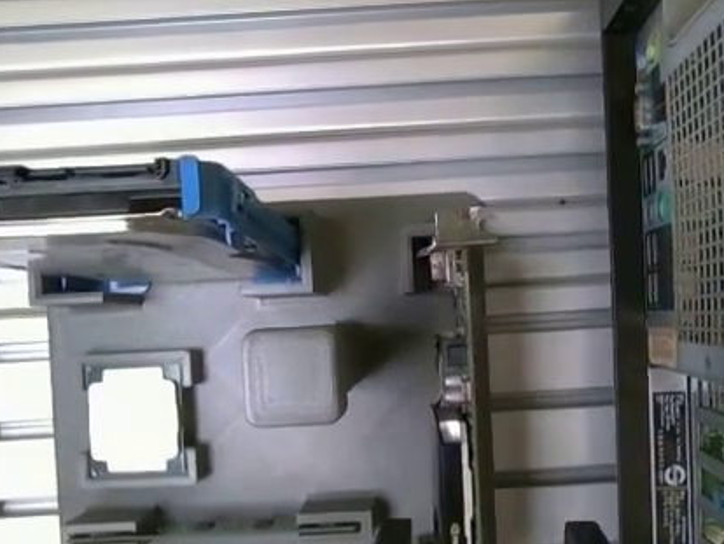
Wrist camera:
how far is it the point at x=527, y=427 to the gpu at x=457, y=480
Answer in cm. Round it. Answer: They're about 9 cm apart.
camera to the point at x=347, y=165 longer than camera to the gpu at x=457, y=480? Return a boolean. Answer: true
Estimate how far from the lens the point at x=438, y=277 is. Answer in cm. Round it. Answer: Approximately 29 cm.
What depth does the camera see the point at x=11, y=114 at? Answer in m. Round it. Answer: I'd say 0.38 m.
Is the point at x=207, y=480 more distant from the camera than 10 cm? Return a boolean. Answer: true
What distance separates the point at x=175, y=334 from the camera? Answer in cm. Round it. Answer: The camera is 35 cm from the point at x=175, y=334.
